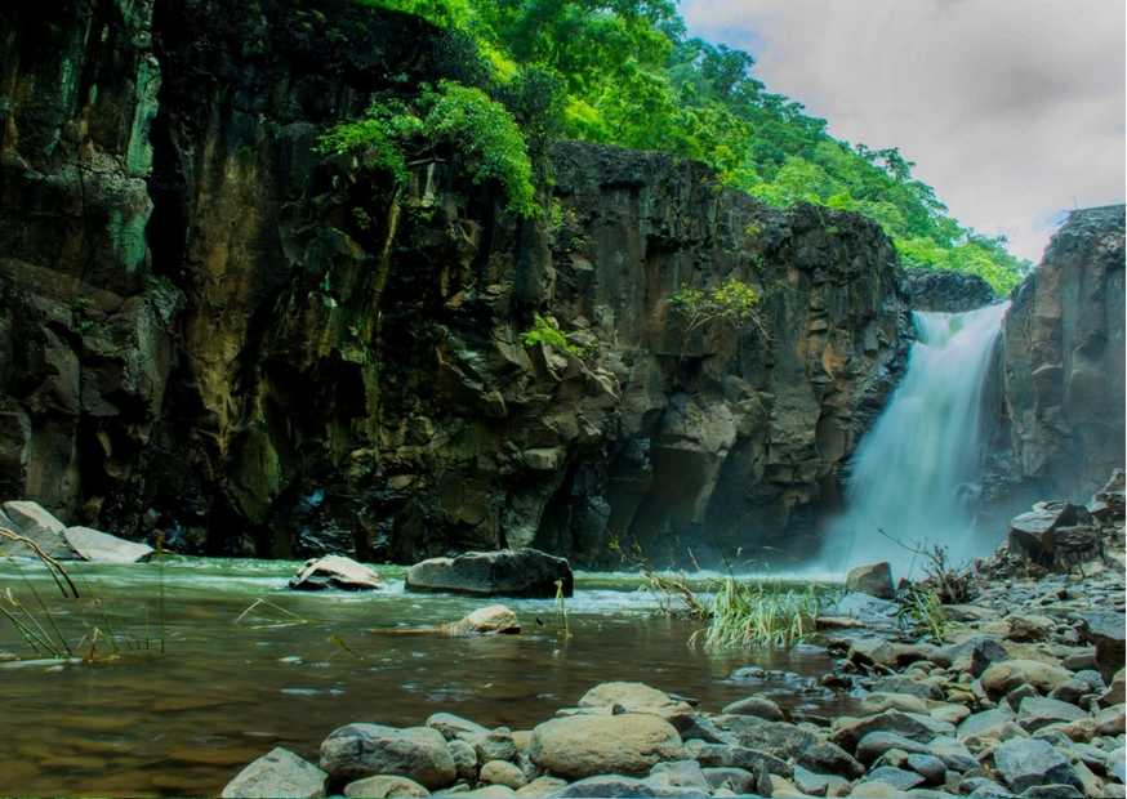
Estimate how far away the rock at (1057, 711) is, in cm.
474.2
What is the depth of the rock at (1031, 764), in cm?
348.2
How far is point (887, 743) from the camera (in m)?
3.986
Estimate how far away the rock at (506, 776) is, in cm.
343.4
